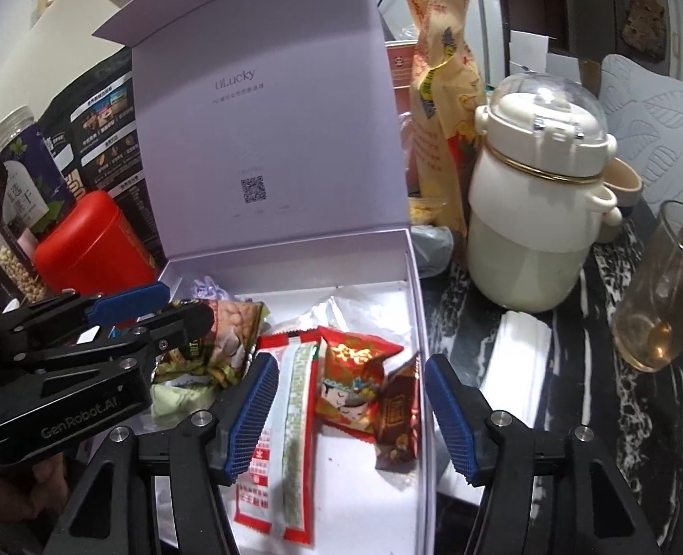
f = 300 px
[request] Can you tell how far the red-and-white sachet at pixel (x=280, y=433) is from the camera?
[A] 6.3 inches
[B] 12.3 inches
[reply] [A]
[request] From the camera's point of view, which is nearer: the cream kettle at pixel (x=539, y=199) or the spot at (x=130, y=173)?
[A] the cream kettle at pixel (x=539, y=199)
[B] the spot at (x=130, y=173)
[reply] [A]
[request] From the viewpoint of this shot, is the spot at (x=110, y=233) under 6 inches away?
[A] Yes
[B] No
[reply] [B]
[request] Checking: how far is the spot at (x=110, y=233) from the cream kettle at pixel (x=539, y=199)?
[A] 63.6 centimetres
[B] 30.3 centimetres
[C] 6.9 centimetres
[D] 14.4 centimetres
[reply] [B]
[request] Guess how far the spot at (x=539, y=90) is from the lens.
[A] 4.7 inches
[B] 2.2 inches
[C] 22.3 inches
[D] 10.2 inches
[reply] [A]
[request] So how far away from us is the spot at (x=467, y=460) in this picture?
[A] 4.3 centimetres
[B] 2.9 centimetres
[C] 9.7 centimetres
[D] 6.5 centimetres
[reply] [D]
